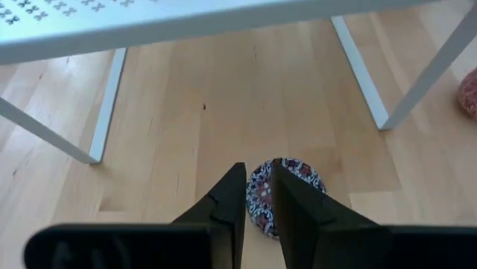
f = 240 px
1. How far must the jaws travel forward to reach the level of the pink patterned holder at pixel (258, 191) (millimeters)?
62 millimeters from the fingertips.
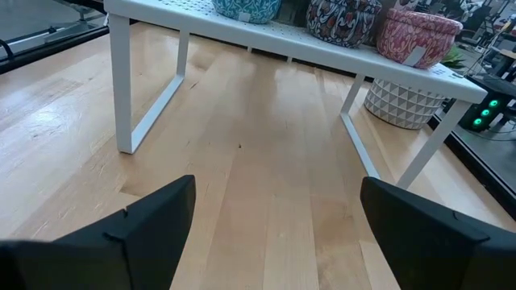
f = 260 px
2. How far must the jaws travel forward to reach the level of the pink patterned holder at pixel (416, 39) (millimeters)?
134 millimeters from the fingertips.
